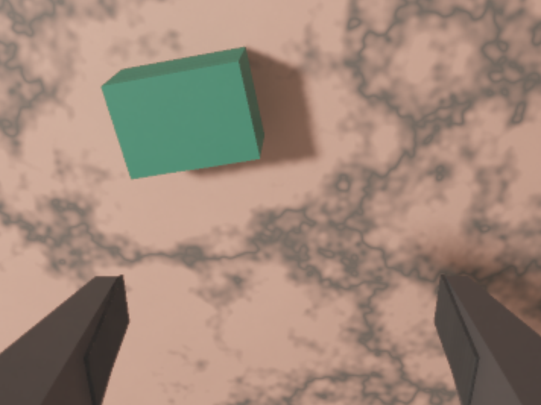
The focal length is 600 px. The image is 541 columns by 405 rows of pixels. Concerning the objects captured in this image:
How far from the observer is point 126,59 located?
9.47 inches

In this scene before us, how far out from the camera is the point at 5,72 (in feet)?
0.806

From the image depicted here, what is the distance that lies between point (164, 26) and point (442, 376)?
21.6cm

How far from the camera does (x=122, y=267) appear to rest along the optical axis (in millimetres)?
285

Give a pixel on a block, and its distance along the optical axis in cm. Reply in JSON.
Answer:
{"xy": [186, 113], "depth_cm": 22.1}

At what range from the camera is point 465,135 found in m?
0.246

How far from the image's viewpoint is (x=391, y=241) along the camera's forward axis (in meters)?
0.270

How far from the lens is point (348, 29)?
23.0 centimetres

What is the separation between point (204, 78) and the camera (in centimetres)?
21.5

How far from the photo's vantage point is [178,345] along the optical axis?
0.304 meters

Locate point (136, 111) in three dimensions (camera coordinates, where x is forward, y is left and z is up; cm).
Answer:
(22.2, 5.0, 3.4)

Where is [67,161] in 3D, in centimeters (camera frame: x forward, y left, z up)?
(26.2, 8.8, 1.8)

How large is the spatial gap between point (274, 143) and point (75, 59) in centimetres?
8.8
